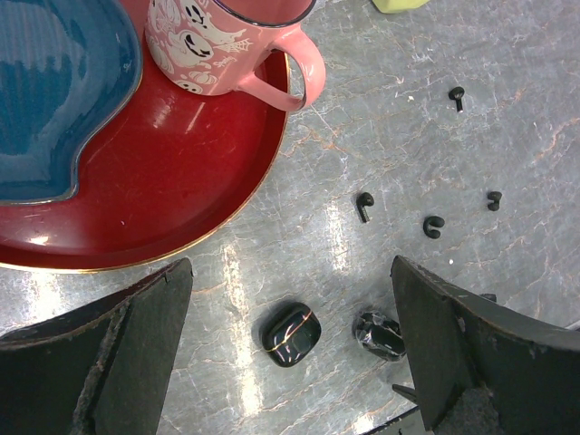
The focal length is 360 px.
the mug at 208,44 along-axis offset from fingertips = 136 mm
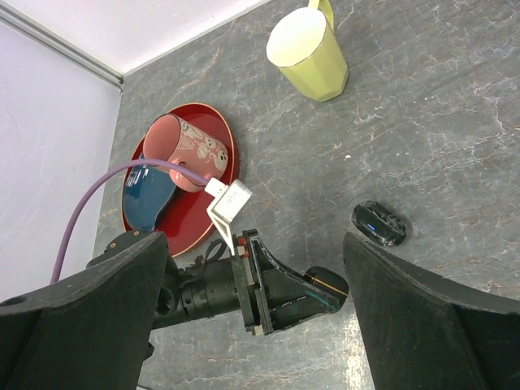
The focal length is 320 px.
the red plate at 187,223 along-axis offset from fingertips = 252 mm
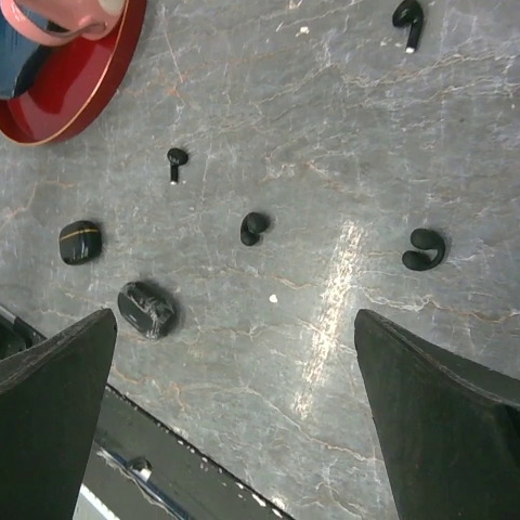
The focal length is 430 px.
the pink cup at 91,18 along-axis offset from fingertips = 358 mm
